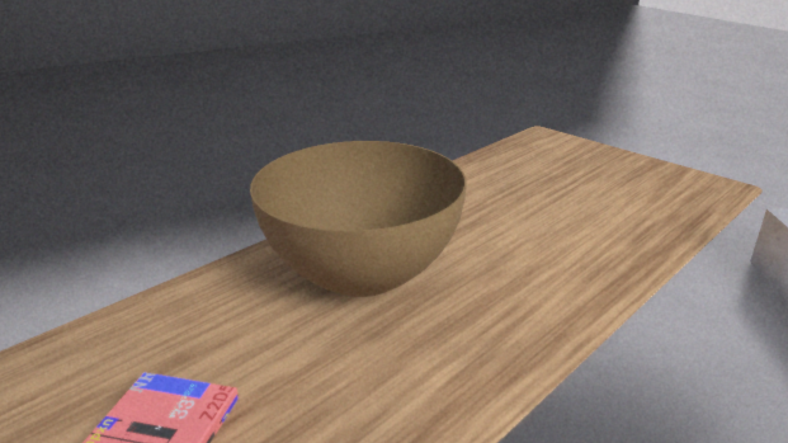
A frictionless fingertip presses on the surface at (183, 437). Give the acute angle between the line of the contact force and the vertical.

0°

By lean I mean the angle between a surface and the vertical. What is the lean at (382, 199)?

33°

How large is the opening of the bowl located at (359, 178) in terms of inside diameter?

112 mm

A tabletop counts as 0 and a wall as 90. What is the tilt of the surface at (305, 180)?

74°

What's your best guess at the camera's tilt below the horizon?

29°

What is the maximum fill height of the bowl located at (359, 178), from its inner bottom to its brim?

57 mm

